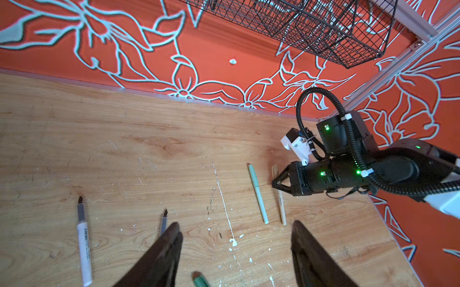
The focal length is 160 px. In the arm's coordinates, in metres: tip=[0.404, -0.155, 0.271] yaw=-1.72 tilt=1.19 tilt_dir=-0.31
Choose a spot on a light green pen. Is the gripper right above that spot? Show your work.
Light green pen: at (250, 166)
Going straight down, the gripper lands at: (176, 265)
Offset right in the picture: about 0.148 m
Offset up in the picture: about 0.202 m
Picture right, in the arm's axes = (cos(yaw), sin(yaw)) = (cos(-1.72), sin(-1.72)) = (-0.149, -0.989)
Picture up, in the arm's axes = (-sin(yaw), cos(yaw)) = (0.989, -0.149)
Move = offset right * picture right + offset up * picture up = 0.148 * (-0.149, -0.989) + 0.202 * (0.989, -0.149) = (0.178, -0.176) m
Goal = tip + move = (0.404, -0.155) + (0.178, -0.176) = (0.582, -0.331) m
Length of the move = sqrt(0.178^2 + (-0.176)^2) = 0.250 m
Lined up (within 0.02 m)? 0.250 >= 0.02, so no
